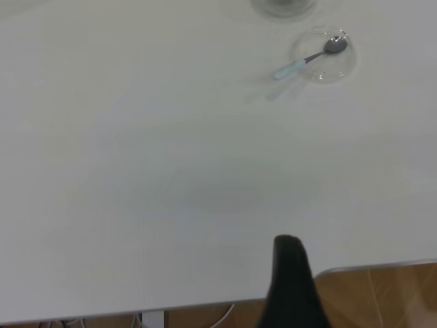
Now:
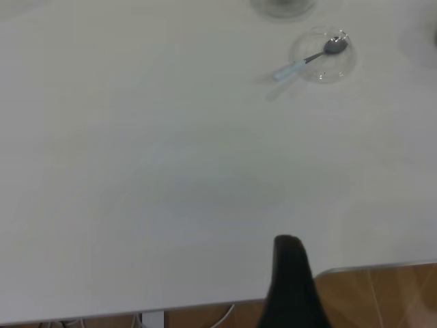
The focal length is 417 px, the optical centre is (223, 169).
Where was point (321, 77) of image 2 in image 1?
[321, 77]
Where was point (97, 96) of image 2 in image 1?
[96, 96]
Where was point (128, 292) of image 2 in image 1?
[128, 291]
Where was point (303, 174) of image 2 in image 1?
[303, 174]
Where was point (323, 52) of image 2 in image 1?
[324, 52]
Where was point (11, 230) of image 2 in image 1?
[10, 230]
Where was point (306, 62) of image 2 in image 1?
[306, 62]
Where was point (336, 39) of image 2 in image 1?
[336, 39]
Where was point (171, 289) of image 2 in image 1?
[171, 289]
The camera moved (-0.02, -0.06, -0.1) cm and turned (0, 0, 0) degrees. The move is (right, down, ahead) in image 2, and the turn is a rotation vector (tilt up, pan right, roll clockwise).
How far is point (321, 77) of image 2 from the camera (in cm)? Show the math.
Match in image 1: (321, 77)
Lens distortion: small
With the camera's turn undone = (321, 77) rotated by (0, 0, 0) degrees = (321, 77)
Disparity in x = 321 - 321 = 0 px, too small to triangulate
Depth ~ 57.0 cm
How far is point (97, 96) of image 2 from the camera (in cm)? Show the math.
Match in image 1: (96, 96)
Lens distortion: small
With the camera's turn undone = (96, 96) rotated by (0, 0, 0) degrees = (96, 96)
Disparity in x = 96 - 97 = -1 px, too small to triangulate
Depth ~ 56.3 cm
